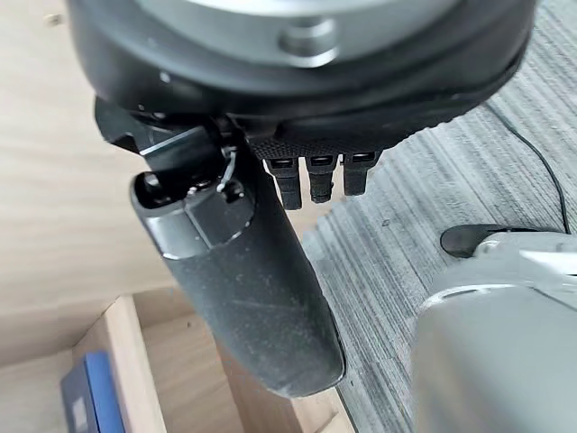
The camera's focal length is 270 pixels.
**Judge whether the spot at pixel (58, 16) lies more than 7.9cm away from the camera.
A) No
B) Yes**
B) Yes

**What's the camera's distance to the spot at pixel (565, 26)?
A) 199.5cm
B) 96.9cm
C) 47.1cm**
C) 47.1cm

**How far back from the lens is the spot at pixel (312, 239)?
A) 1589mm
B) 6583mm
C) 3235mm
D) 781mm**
D) 781mm

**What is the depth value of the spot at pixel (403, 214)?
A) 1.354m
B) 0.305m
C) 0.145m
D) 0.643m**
D) 0.643m

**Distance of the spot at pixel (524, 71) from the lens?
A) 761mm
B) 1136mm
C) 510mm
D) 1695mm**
C) 510mm

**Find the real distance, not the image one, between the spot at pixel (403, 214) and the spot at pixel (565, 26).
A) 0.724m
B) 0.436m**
B) 0.436m

